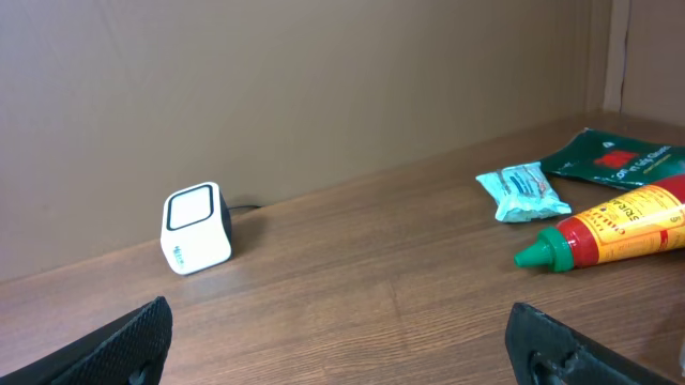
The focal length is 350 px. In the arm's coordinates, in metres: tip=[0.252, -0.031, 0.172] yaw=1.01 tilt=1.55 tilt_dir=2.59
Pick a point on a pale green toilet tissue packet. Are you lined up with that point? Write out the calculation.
Pale green toilet tissue packet: pixel (517, 185)
Spot straight below the gripper: below the picture
Offset right in the picture ≈ 0.178 m
Offset up in the picture ≈ 0.308 m
Picture right, in the arm's axes = (cos(yaw), sin(yaw)) = (cos(1.01), sin(1.01)) = (0.532, 0.847)
Picture up, in the arm's axes = (-sin(yaw), cos(yaw)) = (-0.847, 0.532)
Move = offset right * picture right + offset up * picture up = 0.178 * (0.532, 0.847) + 0.308 * (-0.847, 0.532) = (-0.166, 0.315) m
Goal = tip + move = (0.252, -0.031) + (-0.166, 0.315) = (0.086, 0.284) m
Distance to move = sqrt((-0.166)^2 + 0.315^2) = 0.356 m
Lined up (within 0.02 m)? 0.356 >= 0.02, so no
